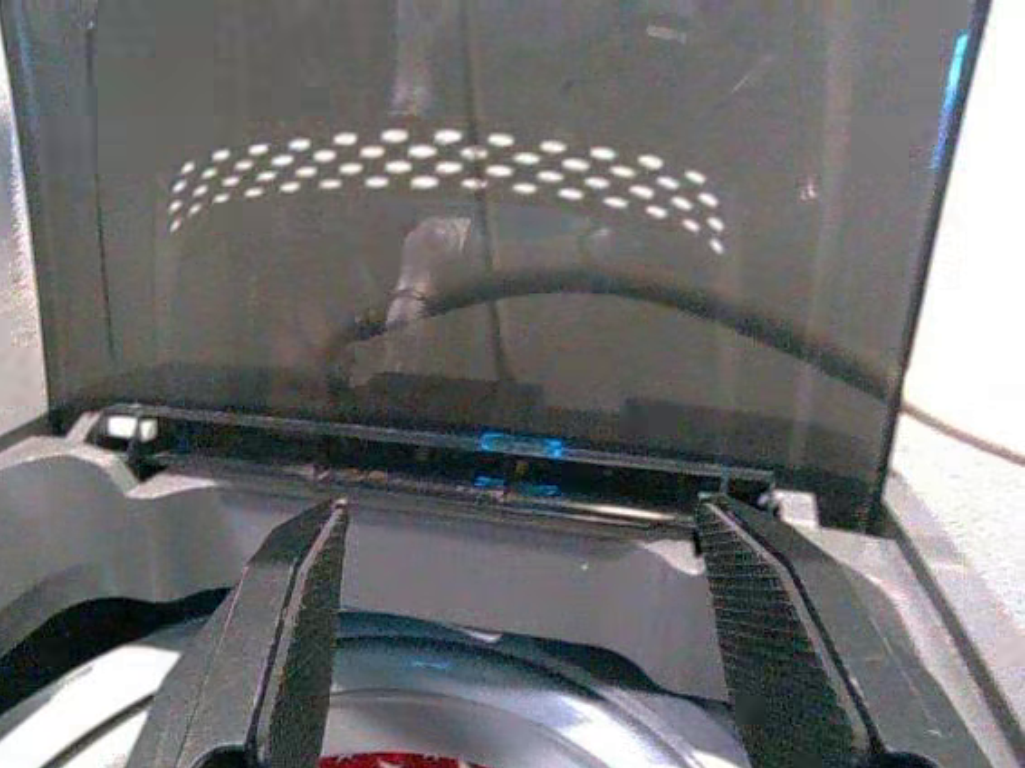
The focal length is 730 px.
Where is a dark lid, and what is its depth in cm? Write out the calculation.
Location: (603, 225)
Edges: (38, 262), (926, 262)
Span in the image = 926 - 38 = 888 px
True span ~ 42.8 cm
Distance from the camera = focal length * true span / span in the image = 730 * 42.8 / 888 = 35.2 cm
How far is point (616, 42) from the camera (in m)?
0.295
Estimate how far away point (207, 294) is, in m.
0.384
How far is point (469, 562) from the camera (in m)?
0.367
